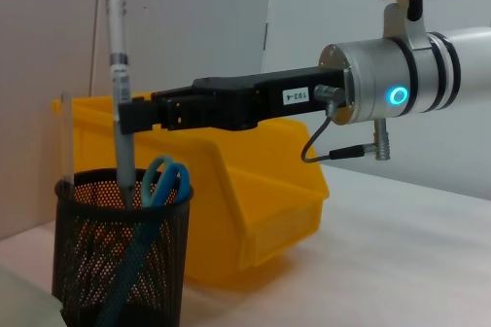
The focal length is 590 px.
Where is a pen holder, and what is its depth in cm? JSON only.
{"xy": [107, 243], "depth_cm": 33.0}
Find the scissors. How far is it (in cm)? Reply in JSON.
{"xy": [174, 177], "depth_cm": 37.7}
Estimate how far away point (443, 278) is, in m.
0.538
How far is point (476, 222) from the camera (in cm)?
70.6
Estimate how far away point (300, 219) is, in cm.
50.9
